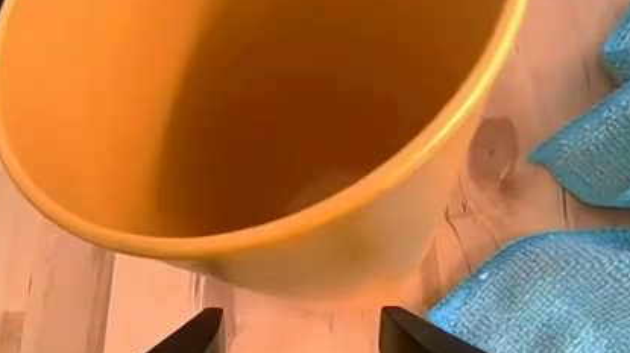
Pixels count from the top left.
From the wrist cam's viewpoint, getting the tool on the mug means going up.
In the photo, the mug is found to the left of the gripper.
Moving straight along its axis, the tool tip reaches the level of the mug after 47 mm.
